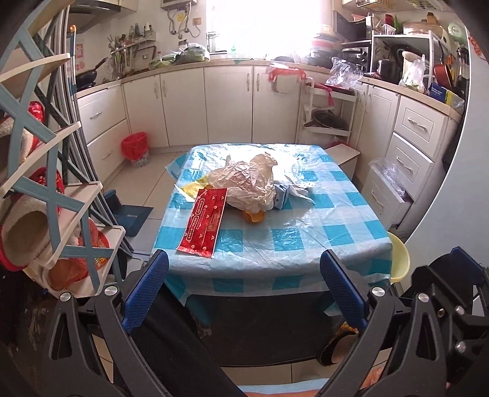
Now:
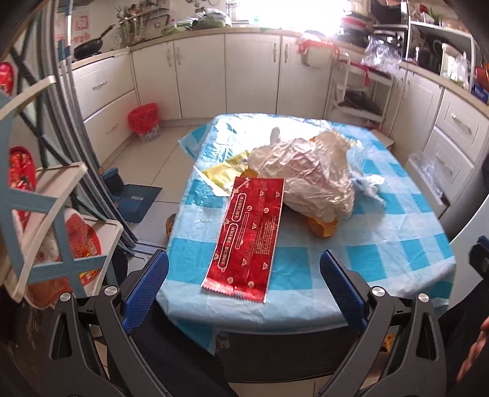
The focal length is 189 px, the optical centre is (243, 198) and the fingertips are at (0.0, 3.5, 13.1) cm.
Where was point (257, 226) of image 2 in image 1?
[210, 216]
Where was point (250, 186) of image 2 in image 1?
[207, 194]
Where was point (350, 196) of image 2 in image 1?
[270, 195]
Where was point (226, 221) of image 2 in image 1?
[192, 214]
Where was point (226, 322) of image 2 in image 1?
[189, 270]
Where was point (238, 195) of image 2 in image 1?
[200, 200]
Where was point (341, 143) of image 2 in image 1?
[268, 162]
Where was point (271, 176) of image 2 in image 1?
[220, 187]
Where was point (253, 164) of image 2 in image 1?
[210, 181]
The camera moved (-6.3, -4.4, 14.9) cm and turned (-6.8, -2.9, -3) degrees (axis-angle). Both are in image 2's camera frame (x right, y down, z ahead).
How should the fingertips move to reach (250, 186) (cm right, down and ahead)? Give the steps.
In image 1: (207, 194)
Lens distortion: small
Without the rotation = (207, 194) rotated by (6.8, 2.9, 3) degrees = (217, 170)
Shift in x = 217 − 250 = -33 px
Pixels from centre = 217 − 243 = -26 px
Depth = (focal length × move right − pixels from centre × move ahead) / shift = (189 × (-6.3) − (-26) × 14.9) / (-33) = (-1190.7 − (-387.4)) / (-33) = -803.3 / (-33) = 24.3 cm
Right of the camera = (x − centre x) × depth / focal length = (250 − 243) × 24.3 / 189 = 0.9 cm
Down from the camera = (y − centre y) × depth / focal length = (186 − 198) × 24.3 / 189 = -1.5 cm
From the fingertips = (right, down, depth) − fingertips = (0.9, -1.5, 24.3) − (0.0, 3.5, 13.1) = (0.9, -5.0, 11.2) cm
Is that point where the fingertips would close? no
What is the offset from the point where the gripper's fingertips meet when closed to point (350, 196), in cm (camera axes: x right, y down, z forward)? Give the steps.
In image 1: (270, 195)
Lens distortion: too large to triangulate
Estimated depth ≈ 21.1 cm
Right of the camera ≈ 13.6 cm
Down from the camera ≈ -0.3 cm
From the fingertips = (right, down, depth) − fingertips = (13.6, -0.3, 21.1) − (0.0, 3.5, 13.1) = (13.6, -3.8, 8.0) cm
Is that point where the fingertips would close? no
